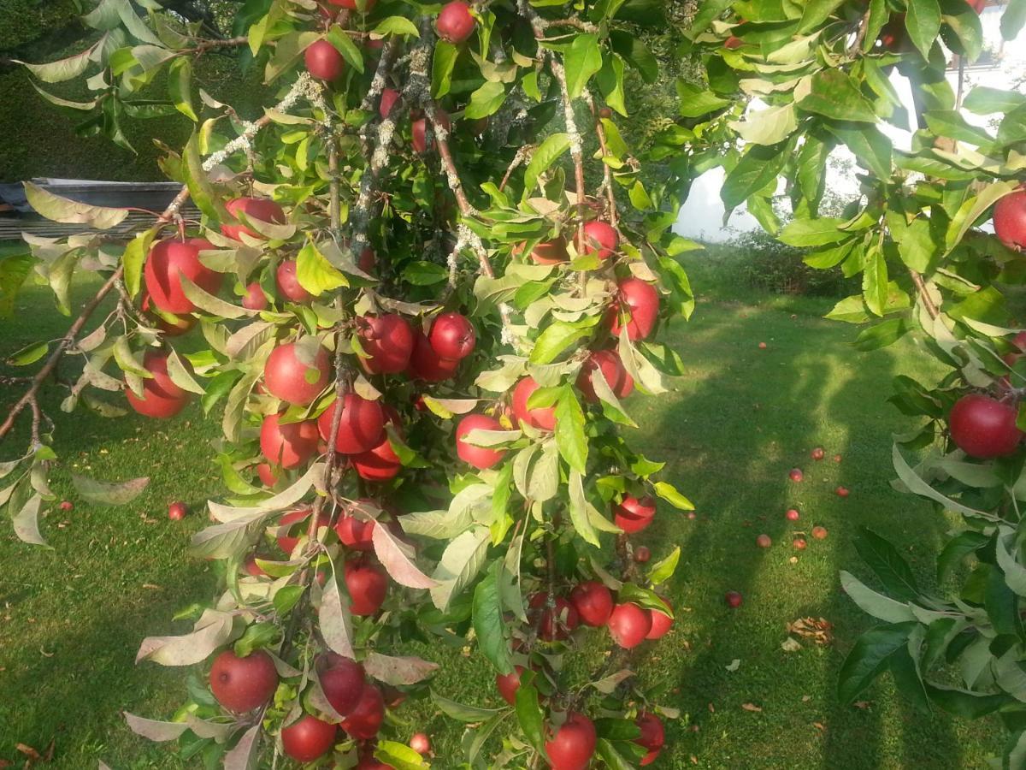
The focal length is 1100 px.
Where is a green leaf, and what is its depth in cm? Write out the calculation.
Position in the image: (492, 620)
Endpoints: (492, 563), (499, 672)
Size in the image = sqrt((499 - 492)^2 + (672 - 563)^2) = 109 px
Physical size: about 9.3 cm
Depth = focal length * physical size / size in the image = 1100 * 9.3 / 109 = 93.9 cm
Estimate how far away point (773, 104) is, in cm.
95.7
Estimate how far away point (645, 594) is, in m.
1.18
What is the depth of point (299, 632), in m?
0.94
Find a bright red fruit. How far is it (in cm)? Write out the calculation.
Position in the image: (173, 270)
Endpoints: (156, 307), (201, 238)
Size in the image = sqrt((201 - 156)^2 + (307 - 238)^2) = 82 px
Physical size: about 7.0 cm
Depth = focal length * physical size / size in the image = 1100 * 7.0 / 82 = 93.9 cm
